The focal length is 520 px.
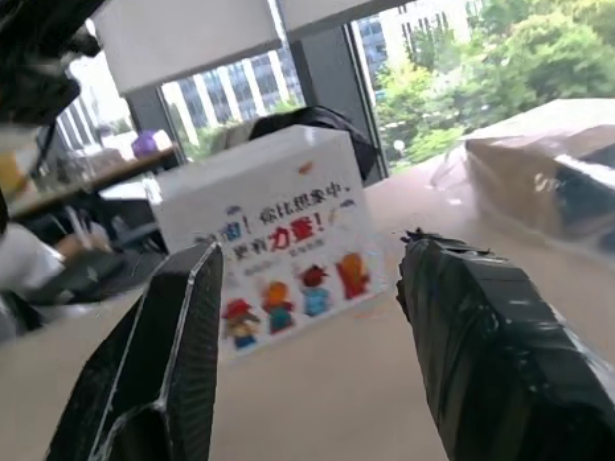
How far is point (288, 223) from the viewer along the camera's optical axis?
36.5 centimetres

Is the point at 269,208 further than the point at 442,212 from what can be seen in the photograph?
No

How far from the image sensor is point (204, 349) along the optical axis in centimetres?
8.0

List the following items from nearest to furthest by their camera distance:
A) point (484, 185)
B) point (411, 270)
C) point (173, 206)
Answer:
1. point (411, 270)
2. point (173, 206)
3. point (484, 185)

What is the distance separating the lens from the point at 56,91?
0.719 feet

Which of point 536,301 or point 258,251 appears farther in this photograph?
point 258,251

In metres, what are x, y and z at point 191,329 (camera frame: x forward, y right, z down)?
(0.073, -0.016, 0.014)

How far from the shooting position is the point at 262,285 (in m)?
0.366

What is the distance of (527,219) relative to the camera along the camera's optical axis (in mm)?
413

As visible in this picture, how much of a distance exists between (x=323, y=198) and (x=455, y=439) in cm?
29.8

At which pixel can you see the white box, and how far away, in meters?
(270,227), 0.360 meters

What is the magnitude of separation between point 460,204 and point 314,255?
20.6 centimetres

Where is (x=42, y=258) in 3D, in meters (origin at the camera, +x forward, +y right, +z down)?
(0.907, -0.480, 0.050)

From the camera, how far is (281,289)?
372 millimetres

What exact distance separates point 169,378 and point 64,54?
0.623ft

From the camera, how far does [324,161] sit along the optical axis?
1.211 feet

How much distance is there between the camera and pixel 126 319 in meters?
0.071
